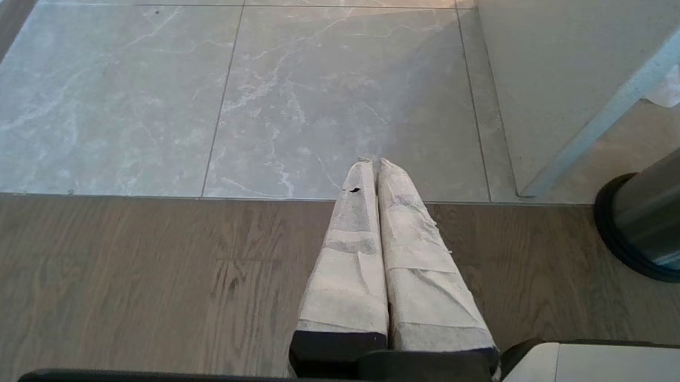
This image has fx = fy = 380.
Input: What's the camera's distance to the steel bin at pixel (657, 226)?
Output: 25.9 inches
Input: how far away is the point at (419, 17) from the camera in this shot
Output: 41.9 inches
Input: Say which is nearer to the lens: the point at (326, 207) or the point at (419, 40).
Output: the point at (326, 207)
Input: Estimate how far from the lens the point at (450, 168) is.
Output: 32.9 inches
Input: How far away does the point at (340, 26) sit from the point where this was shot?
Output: 41.1 inches
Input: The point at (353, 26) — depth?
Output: 41.2 inches
